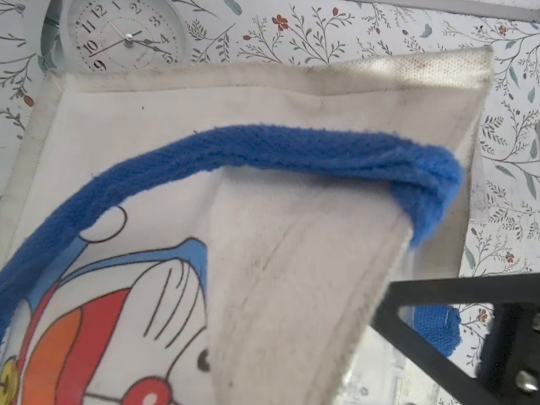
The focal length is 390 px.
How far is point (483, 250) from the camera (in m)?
0.470
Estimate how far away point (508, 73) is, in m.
0.547
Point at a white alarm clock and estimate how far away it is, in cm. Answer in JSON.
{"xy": [109, 27], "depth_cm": 31.7}
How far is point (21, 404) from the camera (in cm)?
15.0
